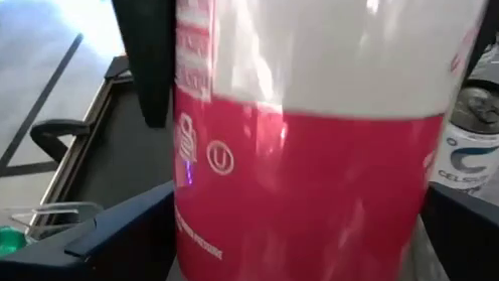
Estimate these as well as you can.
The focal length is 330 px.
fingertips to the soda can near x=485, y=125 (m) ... 0.176
